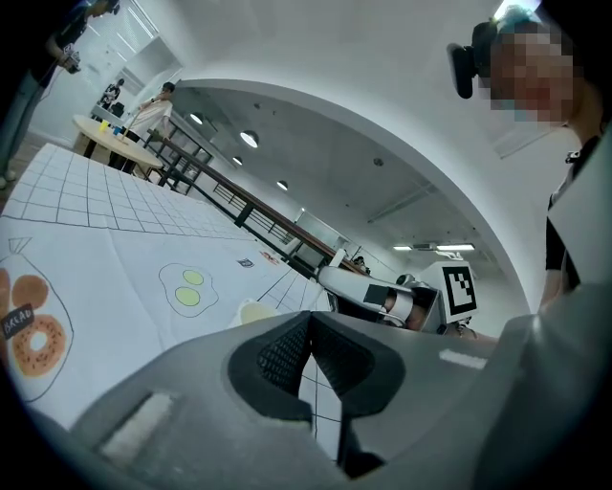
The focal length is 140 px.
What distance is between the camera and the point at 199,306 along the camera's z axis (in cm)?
20.1

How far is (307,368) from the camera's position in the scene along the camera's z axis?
220mm

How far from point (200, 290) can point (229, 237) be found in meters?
0.425

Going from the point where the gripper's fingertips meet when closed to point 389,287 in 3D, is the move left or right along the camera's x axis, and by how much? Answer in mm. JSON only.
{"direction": "right", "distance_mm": 81}

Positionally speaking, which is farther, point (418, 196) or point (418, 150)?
point (418, 196)

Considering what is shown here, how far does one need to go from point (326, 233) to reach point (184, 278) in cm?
614.8

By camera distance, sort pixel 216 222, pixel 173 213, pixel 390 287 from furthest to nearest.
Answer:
1. pixel 216 222
2. pixel 173 213
3. pixel 390 287

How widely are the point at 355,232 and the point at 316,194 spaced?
2232 mm

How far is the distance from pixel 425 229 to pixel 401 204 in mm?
1210

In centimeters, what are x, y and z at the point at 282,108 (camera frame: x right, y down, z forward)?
(-63.6, -340.7, 286.9)

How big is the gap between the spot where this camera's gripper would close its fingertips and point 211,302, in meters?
0.231

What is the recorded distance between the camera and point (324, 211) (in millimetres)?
5925

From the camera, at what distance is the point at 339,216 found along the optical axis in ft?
19.253

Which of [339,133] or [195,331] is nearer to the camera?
[195,331]

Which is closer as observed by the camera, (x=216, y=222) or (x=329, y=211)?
(x=216, y=222)

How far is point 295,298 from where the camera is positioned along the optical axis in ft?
1.652

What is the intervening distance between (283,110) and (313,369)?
4.580 m

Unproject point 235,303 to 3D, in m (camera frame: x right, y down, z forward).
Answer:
(-0.154, 0.132, 0.278)

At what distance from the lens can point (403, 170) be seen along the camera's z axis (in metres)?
2.715

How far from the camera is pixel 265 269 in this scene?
577mm

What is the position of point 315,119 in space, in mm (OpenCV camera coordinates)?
(178, -2923, 2812)

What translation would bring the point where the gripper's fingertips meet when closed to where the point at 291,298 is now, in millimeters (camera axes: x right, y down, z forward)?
(-66, 143, 376)

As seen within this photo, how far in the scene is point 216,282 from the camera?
0.961 feet

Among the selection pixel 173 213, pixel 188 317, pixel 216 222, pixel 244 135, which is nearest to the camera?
pixel 188 317

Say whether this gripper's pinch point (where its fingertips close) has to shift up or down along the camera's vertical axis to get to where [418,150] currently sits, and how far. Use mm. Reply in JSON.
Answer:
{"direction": "up", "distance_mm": 858}

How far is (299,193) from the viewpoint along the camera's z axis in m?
5.986

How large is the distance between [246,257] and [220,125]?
6247mm
